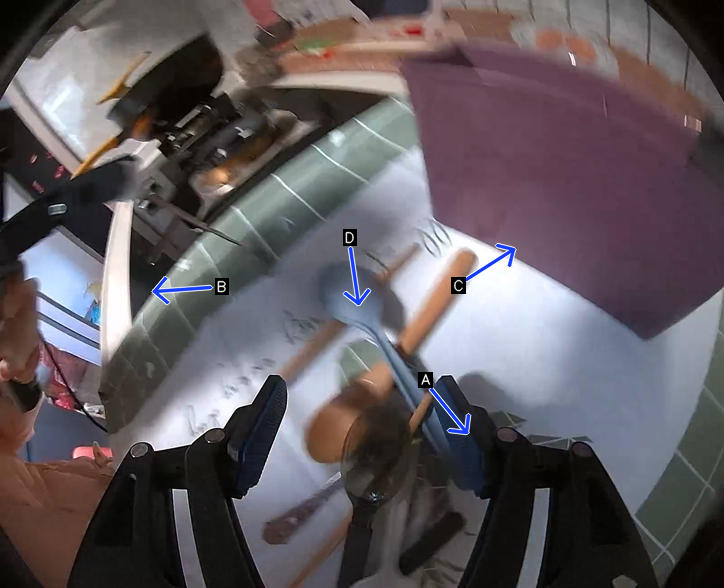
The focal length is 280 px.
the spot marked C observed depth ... 14.3 cm.
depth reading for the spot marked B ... 21.3 cm.
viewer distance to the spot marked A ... 7.9 cm.
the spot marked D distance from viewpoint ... 15.1 cm.
